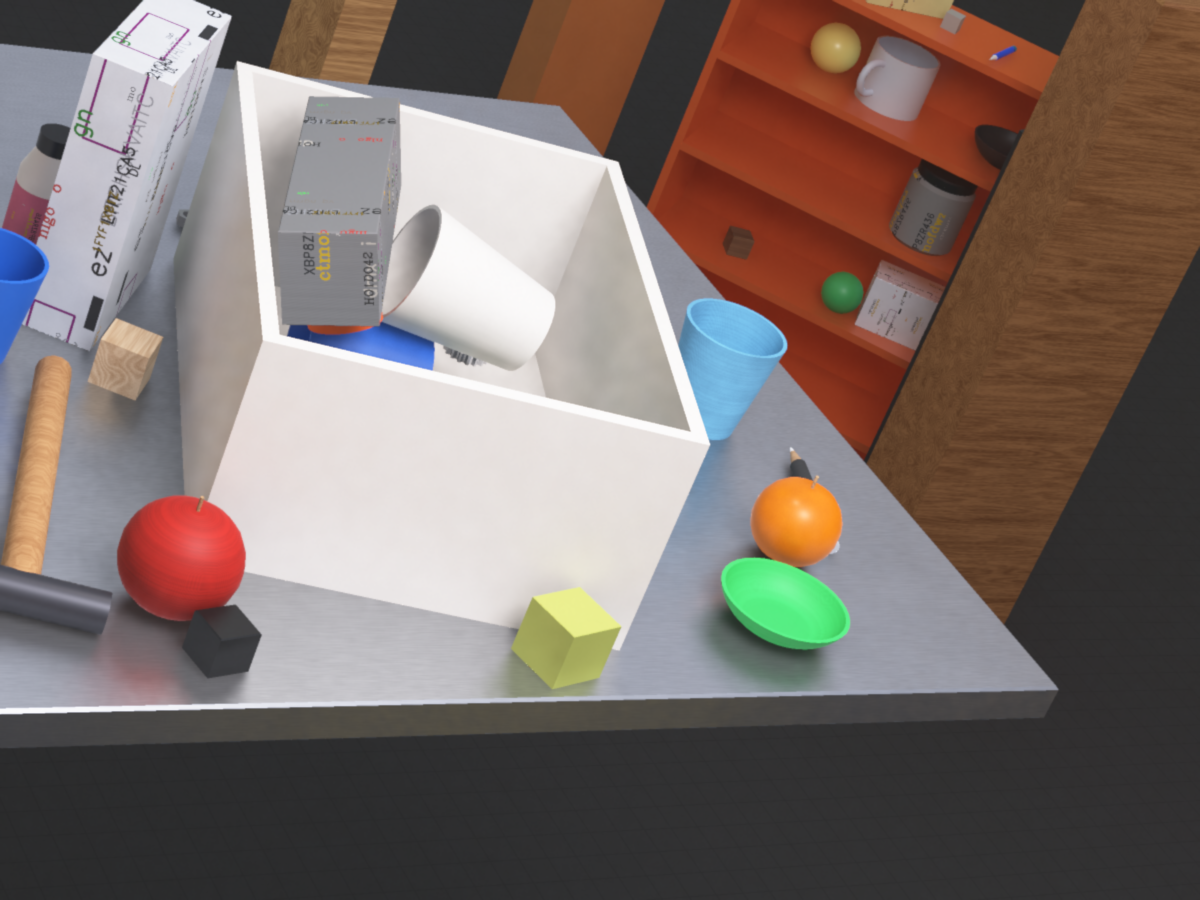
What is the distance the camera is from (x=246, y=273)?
75.21 inches

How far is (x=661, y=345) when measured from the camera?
1998 mm

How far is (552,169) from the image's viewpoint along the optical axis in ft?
7.25

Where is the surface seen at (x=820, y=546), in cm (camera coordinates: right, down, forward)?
(16.0, 7.0, 212.3)

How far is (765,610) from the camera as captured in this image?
2.08 meters

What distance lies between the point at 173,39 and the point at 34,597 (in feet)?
1.50

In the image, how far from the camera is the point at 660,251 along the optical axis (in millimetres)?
2536

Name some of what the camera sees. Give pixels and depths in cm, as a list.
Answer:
- hammer (35, 516): 182.0 cm
- cup (463, 293): 203.8 cm

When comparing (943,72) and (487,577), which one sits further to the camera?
(943,72)

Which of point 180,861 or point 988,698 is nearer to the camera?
point 988,698

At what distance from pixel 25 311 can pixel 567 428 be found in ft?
1.28

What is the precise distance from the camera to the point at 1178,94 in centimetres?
346.3

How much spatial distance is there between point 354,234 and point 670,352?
0.755 ft

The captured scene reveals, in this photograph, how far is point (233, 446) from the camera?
6.050 ft

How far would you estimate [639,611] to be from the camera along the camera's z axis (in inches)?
79.78

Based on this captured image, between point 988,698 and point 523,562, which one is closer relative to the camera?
point 523,562

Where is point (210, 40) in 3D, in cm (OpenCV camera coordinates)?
(-27.1, -28.5, 204.0)

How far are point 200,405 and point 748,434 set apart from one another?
0.52 metres
